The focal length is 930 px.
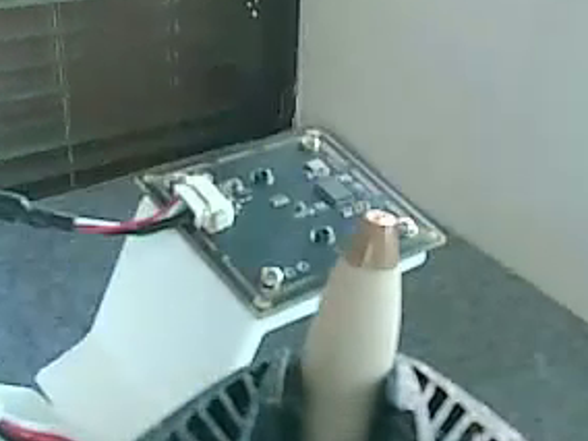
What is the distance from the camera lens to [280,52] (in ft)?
2.437

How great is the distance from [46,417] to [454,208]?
1.698 ft

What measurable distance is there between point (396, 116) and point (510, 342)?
19.3 centimetres

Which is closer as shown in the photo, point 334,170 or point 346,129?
point 334,170

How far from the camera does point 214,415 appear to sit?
114mm

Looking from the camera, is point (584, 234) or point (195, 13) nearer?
point (584, 234)

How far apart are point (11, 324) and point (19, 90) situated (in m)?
0.183

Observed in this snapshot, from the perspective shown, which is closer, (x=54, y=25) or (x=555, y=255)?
(x=555, y=255)

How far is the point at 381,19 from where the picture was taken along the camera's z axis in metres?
0.648

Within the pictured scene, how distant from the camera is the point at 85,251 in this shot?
62.6cm

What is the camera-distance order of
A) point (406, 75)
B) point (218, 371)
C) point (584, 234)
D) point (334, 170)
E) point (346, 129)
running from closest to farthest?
point (218, 371) → point (334, 170) → point (584, 234) → point (406, 75) → point (346, 129)

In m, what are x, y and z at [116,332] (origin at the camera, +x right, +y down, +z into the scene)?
(-0.029, 0.019, 0.161)

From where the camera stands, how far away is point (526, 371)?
0.544 metres

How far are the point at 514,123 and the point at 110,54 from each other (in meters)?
0.298

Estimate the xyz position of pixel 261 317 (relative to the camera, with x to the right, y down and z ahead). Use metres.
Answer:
(-0.005, 0.014, 0.139)

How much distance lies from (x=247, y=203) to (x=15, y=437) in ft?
0.168

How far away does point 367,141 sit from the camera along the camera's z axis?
0.710 metres

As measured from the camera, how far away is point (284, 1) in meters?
0.721

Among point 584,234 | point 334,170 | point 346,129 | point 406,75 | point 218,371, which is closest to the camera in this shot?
point 218,371

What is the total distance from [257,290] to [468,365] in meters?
0.427

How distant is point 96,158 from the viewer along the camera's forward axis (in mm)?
724

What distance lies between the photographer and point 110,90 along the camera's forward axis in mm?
704

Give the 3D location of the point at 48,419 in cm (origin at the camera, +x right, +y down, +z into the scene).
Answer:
(-4.0, 3.2, 15.8)
